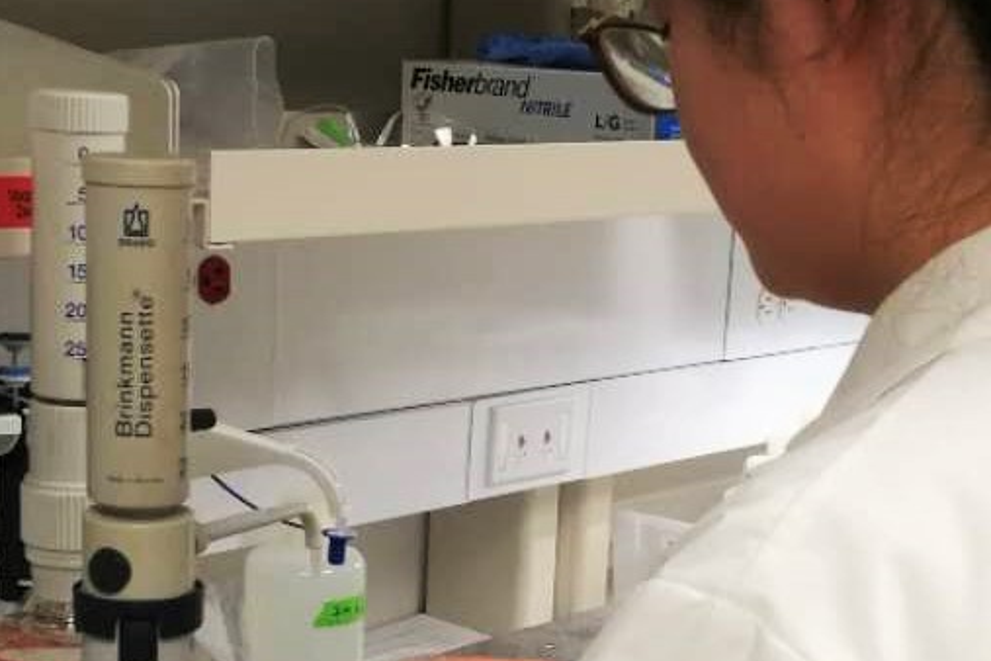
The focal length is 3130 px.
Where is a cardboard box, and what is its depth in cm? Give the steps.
Pixel: (515, 102)
Opposite edges: (403, 92), (655, 120)
Size in the image = √((655 - 403)² + (120 - 92)²) = 254 px
Real size ≈ 14.3 cm
Distance = focal length × real size / size in the image = 3130 × 14.3 / 254 = 176.2 cm
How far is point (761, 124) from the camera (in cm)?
117.2
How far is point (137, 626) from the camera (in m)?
1.212
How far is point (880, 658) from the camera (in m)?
1.011
